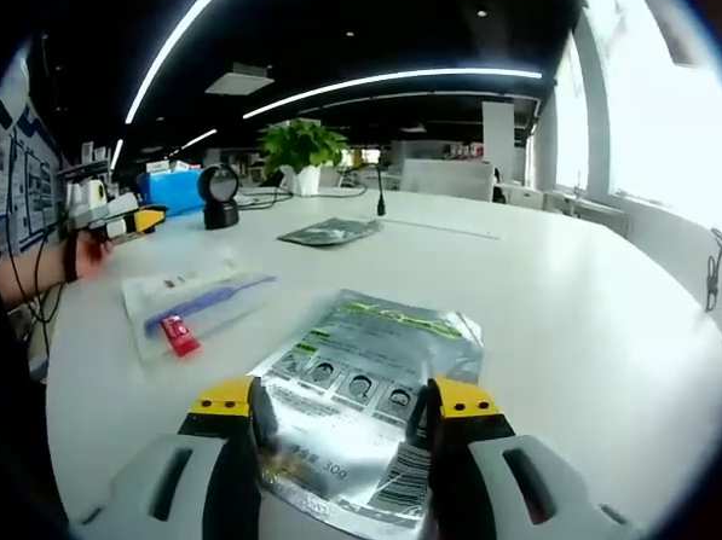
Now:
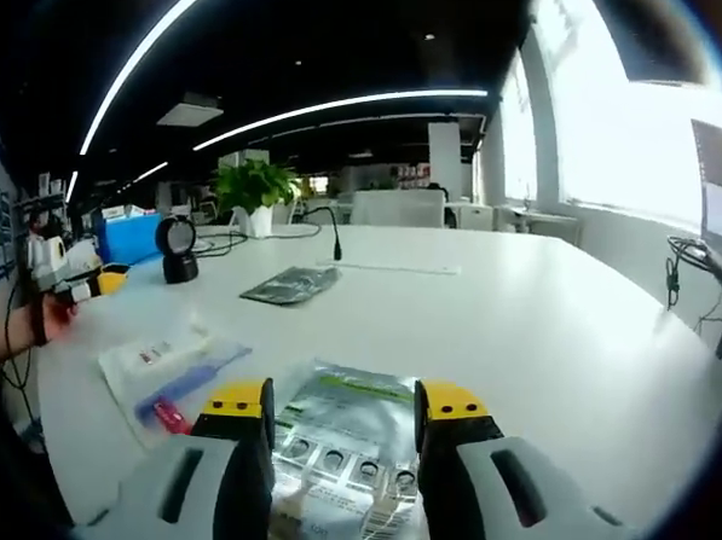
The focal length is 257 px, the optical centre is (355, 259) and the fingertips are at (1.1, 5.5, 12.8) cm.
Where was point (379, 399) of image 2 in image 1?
[414, 329]
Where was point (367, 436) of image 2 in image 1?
[399, 363]
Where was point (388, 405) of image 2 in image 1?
[424, 335]
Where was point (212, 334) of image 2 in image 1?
[242, 266]
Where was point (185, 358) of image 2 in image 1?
[209, 284]
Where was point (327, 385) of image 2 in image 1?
[357, 313]
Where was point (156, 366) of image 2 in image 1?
[178, 290]
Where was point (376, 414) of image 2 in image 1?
[410, 343]
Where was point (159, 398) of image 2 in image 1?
[170, 313]
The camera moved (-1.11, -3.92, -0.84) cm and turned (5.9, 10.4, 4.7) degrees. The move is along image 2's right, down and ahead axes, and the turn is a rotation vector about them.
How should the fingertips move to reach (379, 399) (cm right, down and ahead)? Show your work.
Same point in image 1: (414, 329)
Lens distortion: too large to triangulate
Depth ≈ 16.8 cm
Right of the camera ≈ 1.8 cm
Down from the camera ≈ 10.2 cm
Offset = (right, down, depth) - fingertips = (1.8, 10.2, 16.8) - (1.1, 5.5, 12.8) = (0.7, 4.7, 4.0) cm
Would closing now pinch that exact spot? no
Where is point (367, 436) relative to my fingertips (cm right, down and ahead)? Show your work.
Same point in image 1: (399, 363)
Lens distortion: too large to triangulate
Depth ≈ 13.6 cm
Right of the camera ≈ 0.8 cm
Down from the camera ≈ 11.3 cm
Offset = (right, down, depth) - fingertips = (0.8, 11.3, 13.6) - (1.1, 5.5, 12.8) = (-0.3, 5.8, 0.8) cm
Would closing now pinch that exact spot? no
